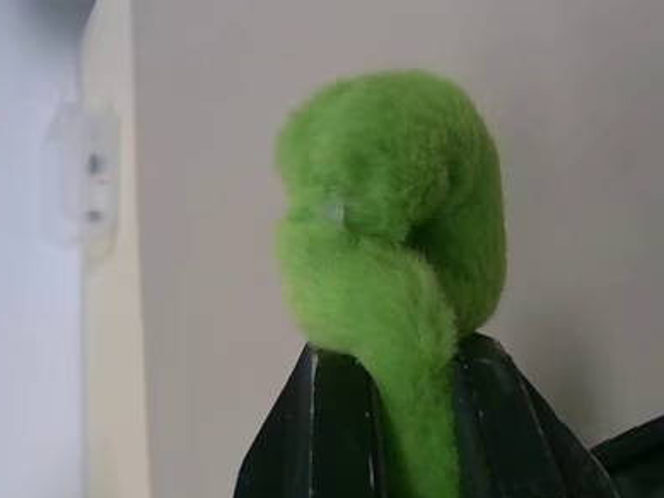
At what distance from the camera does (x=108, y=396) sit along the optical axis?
0.610m

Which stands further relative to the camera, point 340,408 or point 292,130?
point 292,130

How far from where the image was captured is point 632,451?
0.114 m

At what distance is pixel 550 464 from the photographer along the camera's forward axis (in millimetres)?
66

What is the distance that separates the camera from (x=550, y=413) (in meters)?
0.073

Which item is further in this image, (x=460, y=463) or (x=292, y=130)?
(x=292, y=130)

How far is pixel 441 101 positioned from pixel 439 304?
25 millimetres

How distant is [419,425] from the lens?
0.072 meters

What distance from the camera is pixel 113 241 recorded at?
618mm

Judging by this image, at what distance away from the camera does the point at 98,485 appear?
0.626m

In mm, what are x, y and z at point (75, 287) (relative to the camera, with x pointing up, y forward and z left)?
(-42, 724, 276)

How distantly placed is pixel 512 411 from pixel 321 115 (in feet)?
0.141

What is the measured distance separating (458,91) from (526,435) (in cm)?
4.4

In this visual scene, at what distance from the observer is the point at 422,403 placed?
73mm

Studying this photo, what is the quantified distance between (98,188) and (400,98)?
2.140 feet

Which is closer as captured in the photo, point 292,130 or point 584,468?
point 584,468

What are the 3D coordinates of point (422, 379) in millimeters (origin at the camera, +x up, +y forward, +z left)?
(-15, 74, -10)

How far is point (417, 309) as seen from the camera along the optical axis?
3.01 inches

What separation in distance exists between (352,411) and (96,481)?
643 mm

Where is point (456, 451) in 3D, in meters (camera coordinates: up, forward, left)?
(-0.022, 0.071, -0.013)
